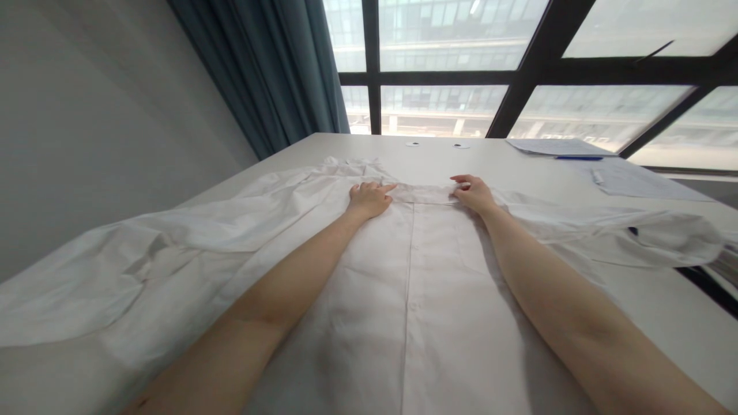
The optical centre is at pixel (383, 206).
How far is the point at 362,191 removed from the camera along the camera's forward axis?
387 mm

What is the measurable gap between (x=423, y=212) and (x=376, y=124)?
3.687ft

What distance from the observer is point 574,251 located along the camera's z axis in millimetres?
283

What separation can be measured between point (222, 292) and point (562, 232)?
1.670ft

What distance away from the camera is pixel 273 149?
118.6cm

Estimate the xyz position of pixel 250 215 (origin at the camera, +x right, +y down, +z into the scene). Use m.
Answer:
(-0.245, 0.021, 0.332)

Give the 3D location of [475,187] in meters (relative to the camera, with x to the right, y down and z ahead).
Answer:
(0.189, -0.055, 0.371)

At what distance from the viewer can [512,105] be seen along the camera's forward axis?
99.5cm

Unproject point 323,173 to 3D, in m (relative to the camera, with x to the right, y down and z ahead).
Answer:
(-0.165, -0.123, 0.491)

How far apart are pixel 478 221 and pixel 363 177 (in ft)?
0.990

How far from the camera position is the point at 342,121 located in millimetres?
1072

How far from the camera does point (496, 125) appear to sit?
110.5 centimetres

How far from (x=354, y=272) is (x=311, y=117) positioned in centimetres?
121.8

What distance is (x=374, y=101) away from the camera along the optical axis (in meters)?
1.105

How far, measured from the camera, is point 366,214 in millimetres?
326

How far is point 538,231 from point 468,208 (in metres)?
0.125

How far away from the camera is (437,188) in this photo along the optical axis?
1.409 ft
